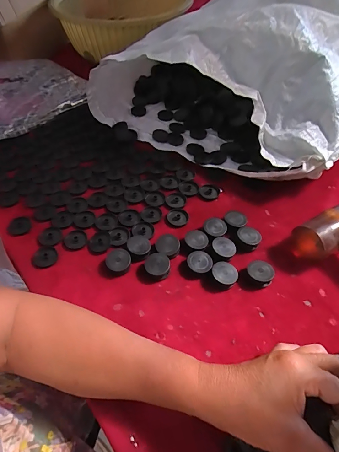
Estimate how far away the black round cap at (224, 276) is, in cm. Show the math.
Edge pixels: (211, 273), (238, 273)
Physical size ≈ 3.5 cm
Apparent size = 238 − 211 = 27 px
Focal length ≈ 290 px
Depth = focal length × physical size ÷ apparent size = 290 × 3.5 ÷ 27 = 37.6 cm
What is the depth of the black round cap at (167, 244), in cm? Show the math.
Edge pixels: (157, 239), (179, 250)
Physical size ≈ 3.6 cm
Apparent size = √((179 − 157)² + (250 − 239)²) = 25 px
Depth = focal length × physical size ÷ apparent size = 290 × 3.6 ÷ 25 = 41.8 cm
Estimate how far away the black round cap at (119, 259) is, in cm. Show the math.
Edge pixels: (104, 261), (131, 261)
Physical size ≈ 3.6 cm
Apparent size = 131 − 104 = 27 px
Depth = focal length × physical size ÷ apparent size = 290 × 3.6 ÷ 27 = 38.7 cm
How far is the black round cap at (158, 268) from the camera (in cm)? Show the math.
Edge pixels: (157, 252), (157, 280)
Physical size ≈ 3.8 cm
Apparent size = 280 − 252 = 28 px
Depth = focal length × physical size ÷ apparent size = 290 × 3.8 ÷ 28 = 39.4 cm
